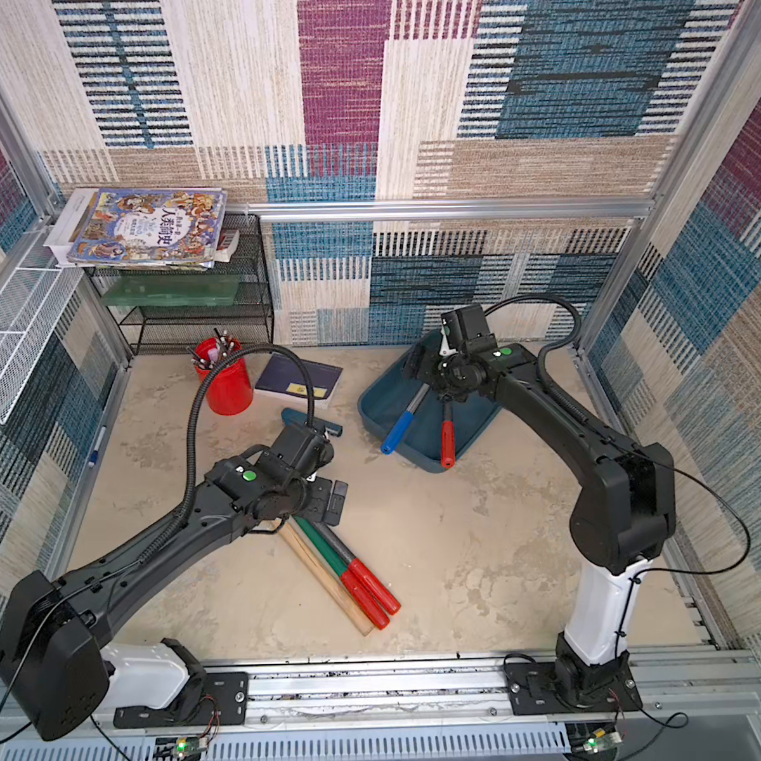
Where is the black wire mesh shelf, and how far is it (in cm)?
(252, 310), 117.0 cm
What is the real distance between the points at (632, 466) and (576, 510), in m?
0.08
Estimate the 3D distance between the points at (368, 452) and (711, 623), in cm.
69.3
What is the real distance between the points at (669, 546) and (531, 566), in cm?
31.2
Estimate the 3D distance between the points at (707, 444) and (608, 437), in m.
0.50
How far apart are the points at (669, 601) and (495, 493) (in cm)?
33.5
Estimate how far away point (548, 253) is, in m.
1.08
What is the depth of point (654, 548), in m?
0.54
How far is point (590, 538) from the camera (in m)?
0.54
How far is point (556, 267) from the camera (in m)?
1.11
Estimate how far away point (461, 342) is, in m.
0.72
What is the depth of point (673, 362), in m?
0.95
